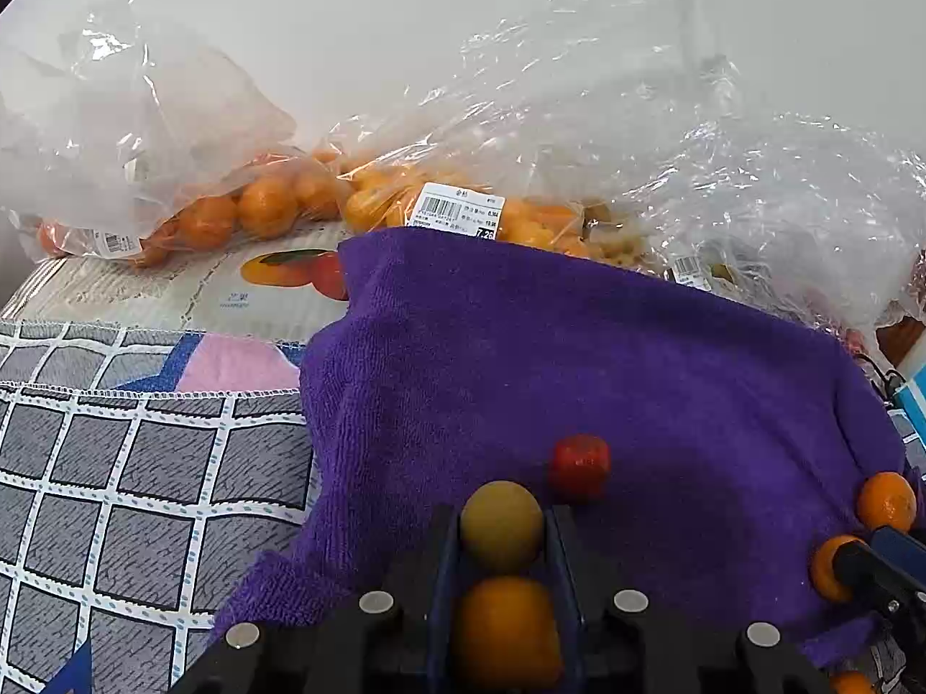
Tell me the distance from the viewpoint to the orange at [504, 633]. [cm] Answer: about 9.5 cm
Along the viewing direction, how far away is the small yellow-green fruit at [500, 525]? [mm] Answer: about 110 mm
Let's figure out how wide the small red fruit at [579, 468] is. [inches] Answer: about 0.9 in
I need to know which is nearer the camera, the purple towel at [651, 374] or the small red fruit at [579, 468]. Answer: the small red fruit
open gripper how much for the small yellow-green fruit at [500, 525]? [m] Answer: about 0.023 m
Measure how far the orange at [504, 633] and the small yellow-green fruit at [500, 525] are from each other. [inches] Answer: about 1.1 in
